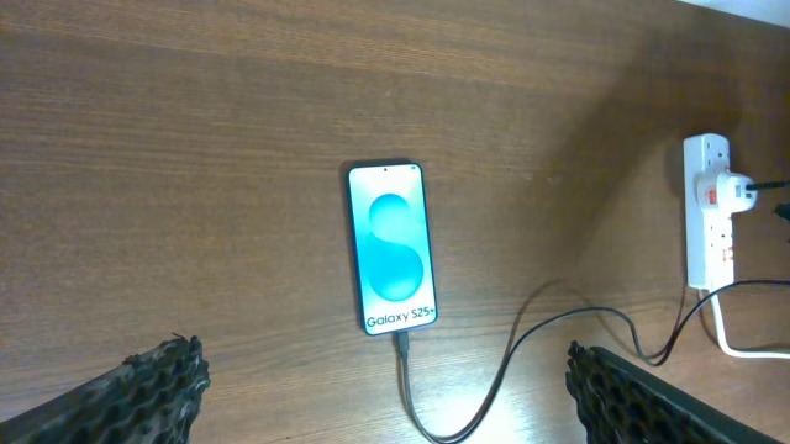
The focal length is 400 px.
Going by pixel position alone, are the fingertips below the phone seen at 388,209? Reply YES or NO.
YES
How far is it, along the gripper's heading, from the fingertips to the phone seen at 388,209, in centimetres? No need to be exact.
about 28 cm
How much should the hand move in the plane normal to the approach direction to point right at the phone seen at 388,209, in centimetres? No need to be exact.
left by 1 cm, down by 8 cm
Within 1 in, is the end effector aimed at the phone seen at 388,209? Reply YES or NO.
NO
